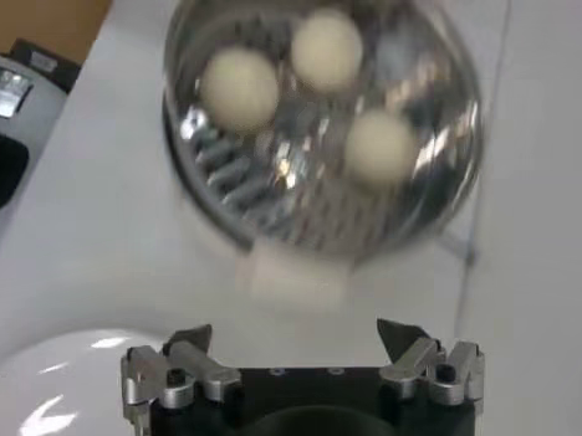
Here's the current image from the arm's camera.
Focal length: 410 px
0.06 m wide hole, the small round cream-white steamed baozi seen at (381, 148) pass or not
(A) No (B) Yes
A

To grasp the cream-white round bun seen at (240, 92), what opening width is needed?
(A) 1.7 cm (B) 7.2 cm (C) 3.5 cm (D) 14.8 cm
B

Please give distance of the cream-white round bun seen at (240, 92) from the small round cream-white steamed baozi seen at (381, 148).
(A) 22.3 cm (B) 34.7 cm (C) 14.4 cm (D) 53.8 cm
C

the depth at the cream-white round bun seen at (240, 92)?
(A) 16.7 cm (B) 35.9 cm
B

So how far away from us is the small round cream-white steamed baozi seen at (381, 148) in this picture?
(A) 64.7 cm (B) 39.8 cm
B

